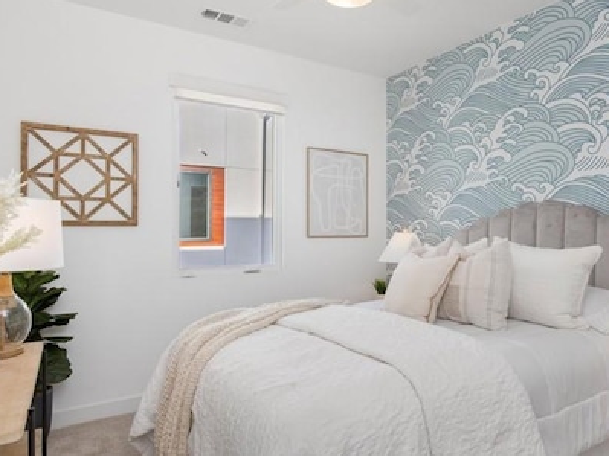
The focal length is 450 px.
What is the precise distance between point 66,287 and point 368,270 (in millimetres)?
2411

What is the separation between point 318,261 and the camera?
13.2ft

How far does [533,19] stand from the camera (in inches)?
114

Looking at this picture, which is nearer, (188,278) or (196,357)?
(196,357)

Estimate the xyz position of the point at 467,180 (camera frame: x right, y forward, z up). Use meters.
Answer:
(1.30, 3.43, 0.37)

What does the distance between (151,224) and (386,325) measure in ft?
6.79

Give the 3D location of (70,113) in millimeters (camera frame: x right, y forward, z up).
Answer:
(-1497, 3167, 749)

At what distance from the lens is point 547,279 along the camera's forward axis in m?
2.18

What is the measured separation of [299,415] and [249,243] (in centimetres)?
260

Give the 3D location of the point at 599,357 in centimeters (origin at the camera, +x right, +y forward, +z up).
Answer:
(129, 183, -57)

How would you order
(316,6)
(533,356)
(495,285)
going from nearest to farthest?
(533,356) < (495,285) < (316,6)

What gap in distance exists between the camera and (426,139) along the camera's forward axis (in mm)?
3847

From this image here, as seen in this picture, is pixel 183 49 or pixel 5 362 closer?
pixel 5 362

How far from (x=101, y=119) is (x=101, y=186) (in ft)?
1.49

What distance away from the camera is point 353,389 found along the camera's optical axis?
4.61 feet

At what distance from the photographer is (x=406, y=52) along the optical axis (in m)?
3.68

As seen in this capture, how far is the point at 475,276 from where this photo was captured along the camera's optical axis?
2205mm

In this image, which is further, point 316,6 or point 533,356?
point 316,6

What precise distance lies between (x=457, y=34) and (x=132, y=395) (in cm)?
351

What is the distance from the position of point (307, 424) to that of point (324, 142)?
305 centimetres

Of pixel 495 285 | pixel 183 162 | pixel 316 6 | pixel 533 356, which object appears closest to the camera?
pixel 533 356

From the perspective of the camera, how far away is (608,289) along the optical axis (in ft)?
7.65

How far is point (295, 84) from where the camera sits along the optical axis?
390 cm
